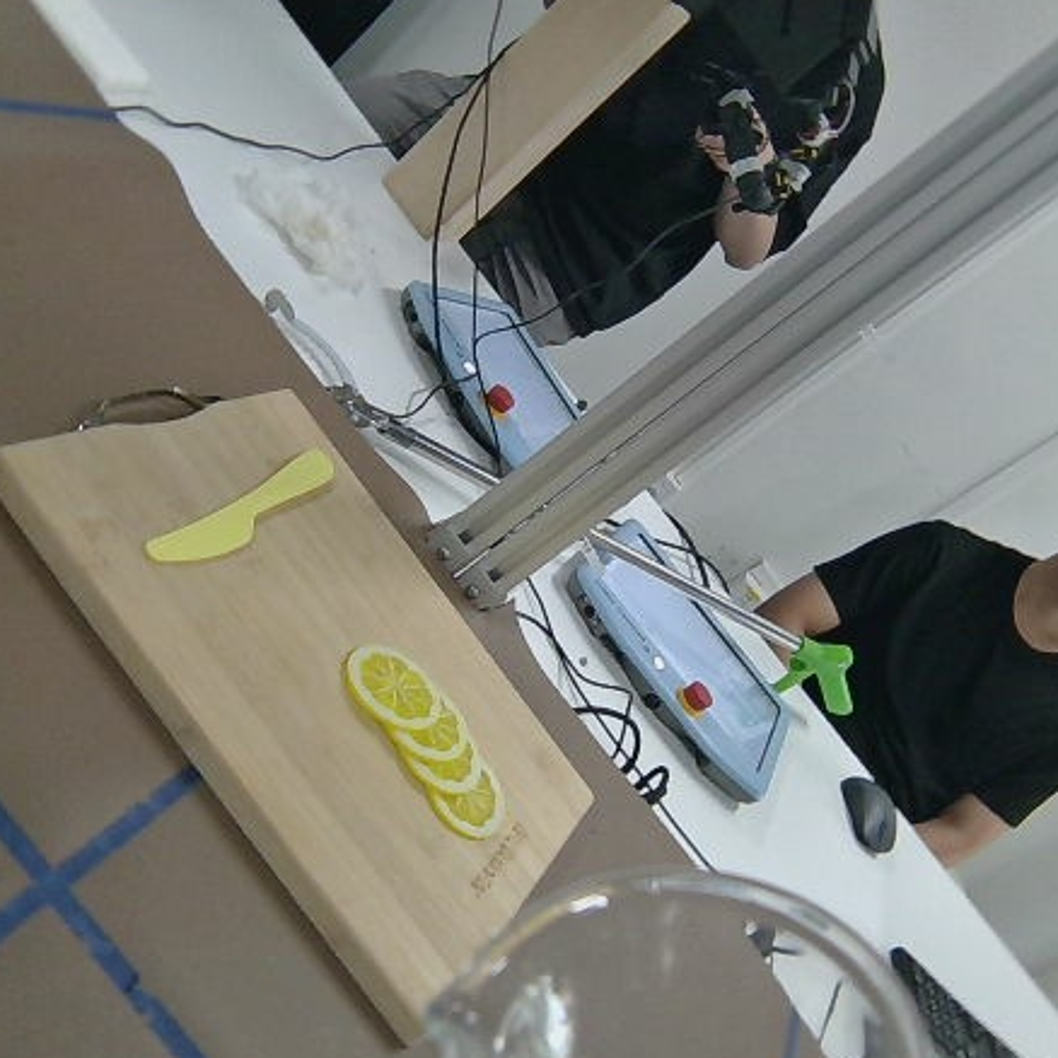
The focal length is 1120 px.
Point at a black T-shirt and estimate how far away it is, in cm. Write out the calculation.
Location: (962, 708)
Opposite edges: (858, 550), (1052, 791)
Span in the image = √((1052 - 858)² + (791 - 550)²) = 309 px
True span ≈ 45.8 cm
Distance from the camera = focal length × true span / span in the image = 1120 × 45.8 / 309 = 166.0 cm
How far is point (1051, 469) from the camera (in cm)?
245.3
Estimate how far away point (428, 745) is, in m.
0.603
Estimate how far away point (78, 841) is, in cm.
44.6
